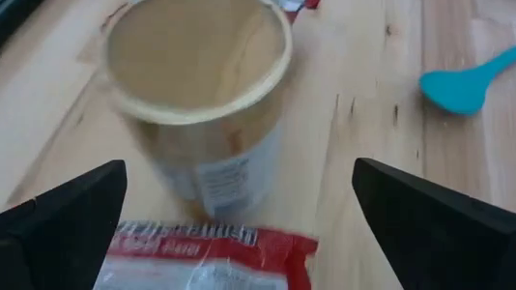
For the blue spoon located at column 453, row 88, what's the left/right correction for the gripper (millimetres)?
141 millimetres to the right
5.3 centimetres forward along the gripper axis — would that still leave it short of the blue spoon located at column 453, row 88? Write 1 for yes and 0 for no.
1
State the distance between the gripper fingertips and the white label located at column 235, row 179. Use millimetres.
4 millimetres
